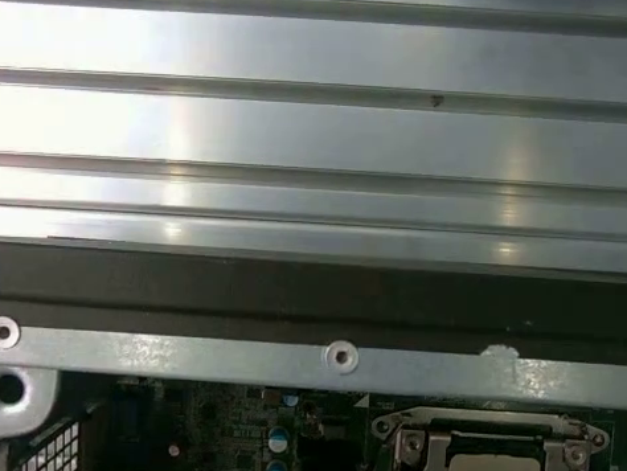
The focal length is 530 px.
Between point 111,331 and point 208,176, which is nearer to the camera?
point 111,331

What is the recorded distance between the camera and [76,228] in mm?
247

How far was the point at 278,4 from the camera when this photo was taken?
0.836ft

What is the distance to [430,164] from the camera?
10.21 inches

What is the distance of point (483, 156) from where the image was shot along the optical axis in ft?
0.853

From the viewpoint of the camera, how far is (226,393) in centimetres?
22.7

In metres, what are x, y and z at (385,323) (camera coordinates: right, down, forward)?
(0.011, 0.013, 0.077)

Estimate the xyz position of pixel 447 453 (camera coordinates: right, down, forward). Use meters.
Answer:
(0.058, 0.094, 0.223)

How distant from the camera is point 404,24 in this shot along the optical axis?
258mm

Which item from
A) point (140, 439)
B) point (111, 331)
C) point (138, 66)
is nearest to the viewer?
point (111, 331)

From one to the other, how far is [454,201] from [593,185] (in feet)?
0.222

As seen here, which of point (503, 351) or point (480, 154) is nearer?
point (503, 351)

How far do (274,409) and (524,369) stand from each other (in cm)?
16.7

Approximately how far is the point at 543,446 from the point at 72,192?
0.797 ft

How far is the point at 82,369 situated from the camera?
0.252 ft

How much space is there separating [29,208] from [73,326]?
196mm

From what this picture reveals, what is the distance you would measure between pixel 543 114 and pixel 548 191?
1.48 inches

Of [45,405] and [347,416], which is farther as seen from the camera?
[347,416]

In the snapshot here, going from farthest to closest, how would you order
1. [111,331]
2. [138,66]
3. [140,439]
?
[138,66] → [140,439] → [111,331]

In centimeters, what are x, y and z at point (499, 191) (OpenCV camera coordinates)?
(9.1, -2.2, 26.1)

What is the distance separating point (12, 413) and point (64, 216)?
0.187 meters

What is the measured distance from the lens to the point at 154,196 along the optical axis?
253 millimetres

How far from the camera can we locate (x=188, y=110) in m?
0.252
